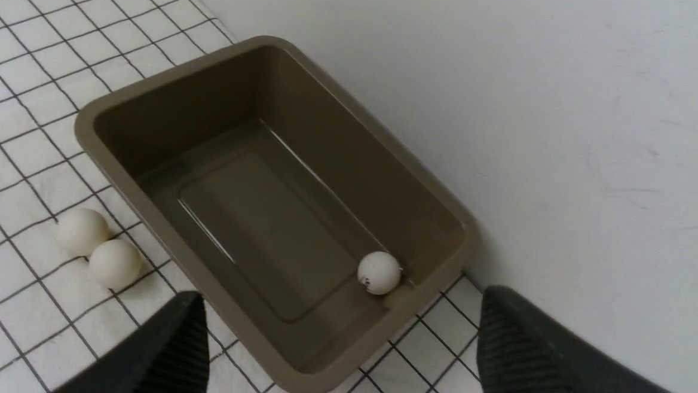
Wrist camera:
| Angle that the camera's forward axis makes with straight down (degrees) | 38 |
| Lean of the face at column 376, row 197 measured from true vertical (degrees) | 6 |
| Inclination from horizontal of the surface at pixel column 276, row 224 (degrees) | 1 |
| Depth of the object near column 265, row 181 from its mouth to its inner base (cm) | 9.5 |
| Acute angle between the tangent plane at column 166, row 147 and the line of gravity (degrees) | 12 |
